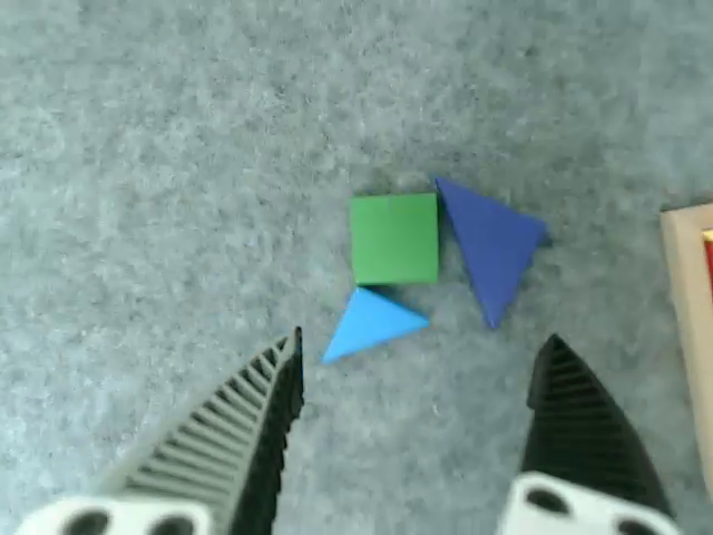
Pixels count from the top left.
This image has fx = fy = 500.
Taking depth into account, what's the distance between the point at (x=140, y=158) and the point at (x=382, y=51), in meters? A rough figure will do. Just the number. 0.11
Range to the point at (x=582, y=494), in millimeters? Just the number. 73
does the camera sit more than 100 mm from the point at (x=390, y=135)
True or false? true
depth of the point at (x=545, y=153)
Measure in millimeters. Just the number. 209
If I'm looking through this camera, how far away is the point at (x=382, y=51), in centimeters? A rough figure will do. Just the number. 21
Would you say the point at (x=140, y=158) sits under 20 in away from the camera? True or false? true
